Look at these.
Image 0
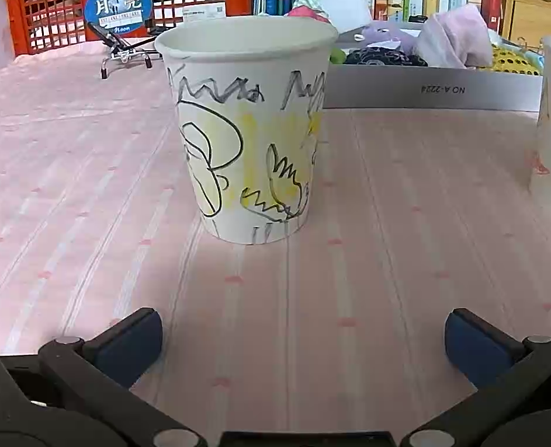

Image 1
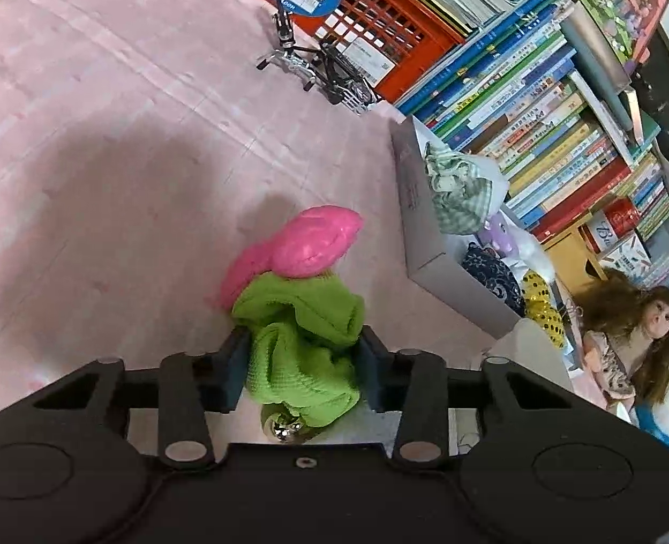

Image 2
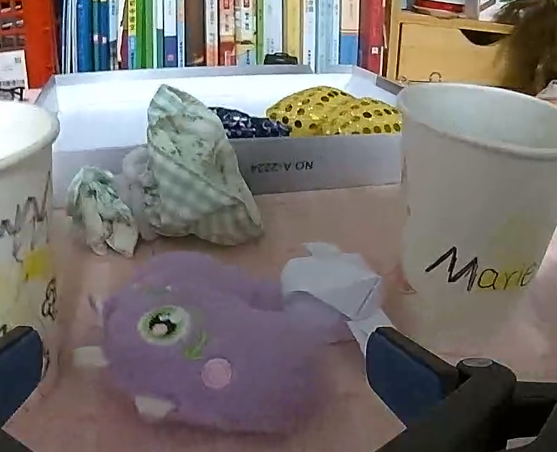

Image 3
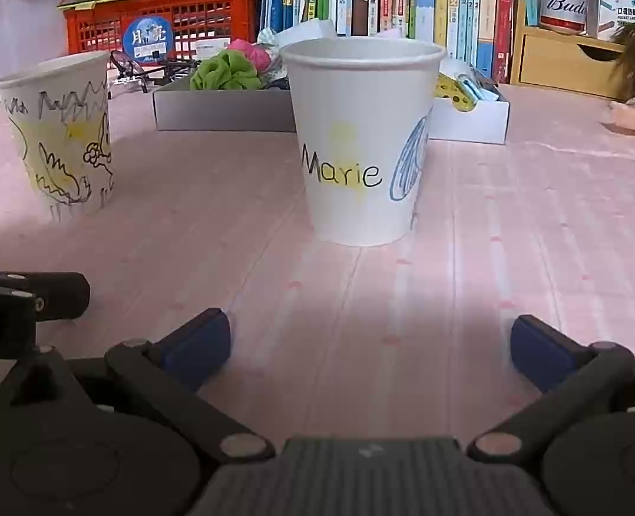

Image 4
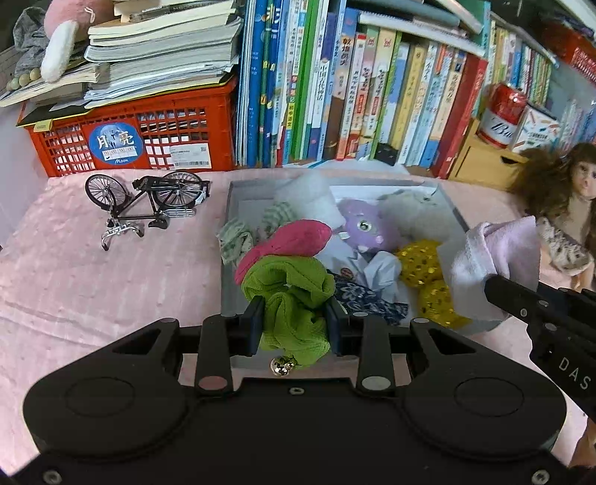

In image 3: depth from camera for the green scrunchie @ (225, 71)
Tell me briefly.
I'd say 36.7 centimetres.

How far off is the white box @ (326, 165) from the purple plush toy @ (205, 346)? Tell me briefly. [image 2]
Best guess: 18.5 centimetres.

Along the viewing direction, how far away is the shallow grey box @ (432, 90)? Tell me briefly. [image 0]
The depth is 31.0 centimetres.

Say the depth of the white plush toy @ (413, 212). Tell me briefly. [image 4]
32.1 centimetres from the camera.

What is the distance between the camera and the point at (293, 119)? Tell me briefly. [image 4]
About 37.6 centimetres from the camera.

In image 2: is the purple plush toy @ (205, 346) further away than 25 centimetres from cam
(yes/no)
no

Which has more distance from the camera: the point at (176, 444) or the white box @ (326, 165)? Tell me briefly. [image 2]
The farther one is the white box @ (326, 165).

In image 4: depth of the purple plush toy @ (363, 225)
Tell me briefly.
Close to 30.0 centimetres.

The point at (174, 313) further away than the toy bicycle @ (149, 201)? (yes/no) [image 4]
no

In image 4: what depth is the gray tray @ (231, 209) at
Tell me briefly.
About 31.8 centimetres from the camera.

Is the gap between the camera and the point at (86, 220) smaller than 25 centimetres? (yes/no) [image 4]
no

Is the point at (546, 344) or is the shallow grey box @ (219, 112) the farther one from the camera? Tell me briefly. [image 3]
My answer is the shallow grey box @ (219, 112).

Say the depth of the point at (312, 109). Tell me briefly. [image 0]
Around 16.8 centimetres.

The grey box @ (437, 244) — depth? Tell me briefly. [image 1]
It's about 28.2 centimetres away.

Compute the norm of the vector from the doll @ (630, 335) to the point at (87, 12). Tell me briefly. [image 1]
I get 84.4 centimetres.

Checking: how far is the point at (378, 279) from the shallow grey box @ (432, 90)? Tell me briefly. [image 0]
20.1 centimetres or so.

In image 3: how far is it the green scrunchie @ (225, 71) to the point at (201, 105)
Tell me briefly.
I'd say 5.0 centimetres.

